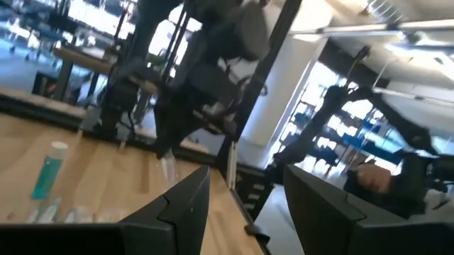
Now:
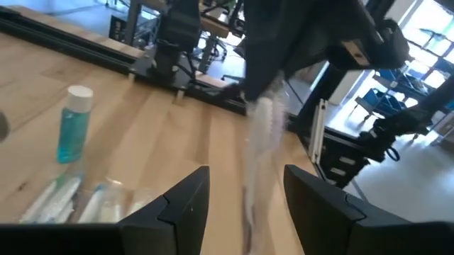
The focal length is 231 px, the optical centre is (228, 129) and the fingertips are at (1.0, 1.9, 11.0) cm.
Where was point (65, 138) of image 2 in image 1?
[42, 179]
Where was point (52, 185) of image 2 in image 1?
[36, 212]
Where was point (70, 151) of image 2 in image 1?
[44, 190]
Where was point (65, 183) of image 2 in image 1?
[46, 209]
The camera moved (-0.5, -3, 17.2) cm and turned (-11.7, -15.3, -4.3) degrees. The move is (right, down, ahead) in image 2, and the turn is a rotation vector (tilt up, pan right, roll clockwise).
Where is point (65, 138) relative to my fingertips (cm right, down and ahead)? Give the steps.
In image 1: (42, 179)
Lens distortion: small
Without the rotation = (42, 179) rotated by (11.7, 15.3, 4.3) degrees = (128, 117)
Shift in x = 128 − 65 = 63 px
Pixels from centre = 128 − 228 = -100 px
Depth = (focal length × move right − pixels from centre × move ahead) ÷ shift = (231 × (-0.5) − (-100) × 17.2) ÷ 63 = (-115.5 − (-1720)) ÷ 63 = 1604.5 ÷ 63 = 25.5 cm
Right of the camera ≈ -18.3 cm
Down from the camera ≈ 1.0 cm
Offset = (right, down, depth) − fingertips = (-18.3, 1.0, 25.5) − (1.0, 1.9, 11.0) = (-19.3, -0.9, 14.5) cm
Would closing now pinch that exact spot? no
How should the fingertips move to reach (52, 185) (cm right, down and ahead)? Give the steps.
In image 1: (36, 212)
Lens distortion: small
Without the rotation = (36, 212) rotated by (11.7, 15.3, 4.3) degrees = (125, 143)
Shift in x = 125 − 52 = 73 px
Pixels from centre = 125 − 228 = -103 px
Depth = (focal length × move right − pixels from centre × move ahead) ÷ shift = (231 × (-0.5) − (-103) × 17.2) ÷ 73 = (-115.5 − (-1771.6)) ÷ 73 = 1656.1 ÷ 73 = 22.7 cm
Right of the camera ≈ -17.5 cm
Down from the camera ≈ 5.6 cm
Offset = (right, down, depth) − fingertips = (-17.5, 5.6, 22.7) − (1.0, 1.9, 11.0) = (-18.5, 3.7, 11.7) cm
Would closing now pinch that exact spot? no
